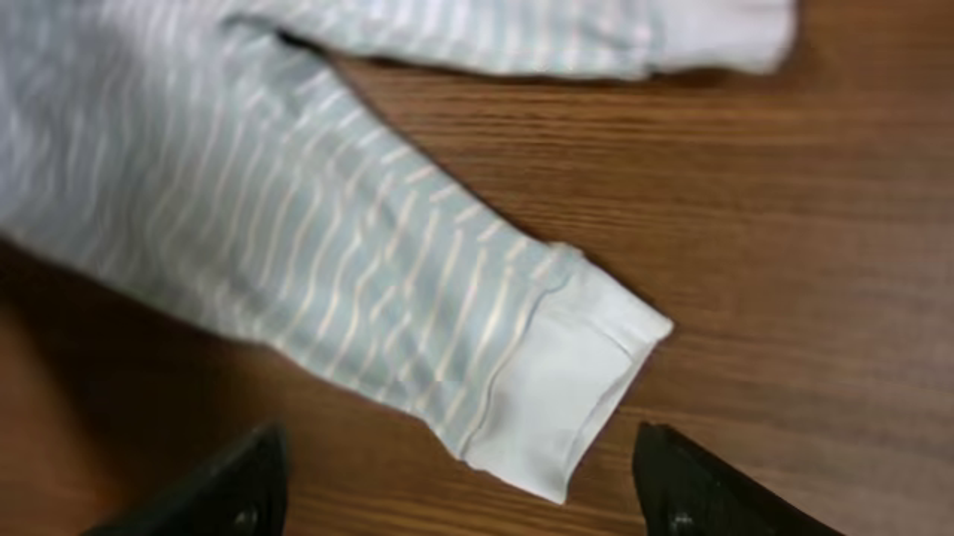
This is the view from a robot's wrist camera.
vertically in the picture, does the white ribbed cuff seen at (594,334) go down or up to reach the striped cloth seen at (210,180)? up
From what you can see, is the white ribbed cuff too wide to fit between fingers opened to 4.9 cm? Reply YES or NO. NO.
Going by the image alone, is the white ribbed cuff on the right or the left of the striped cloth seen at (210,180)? right
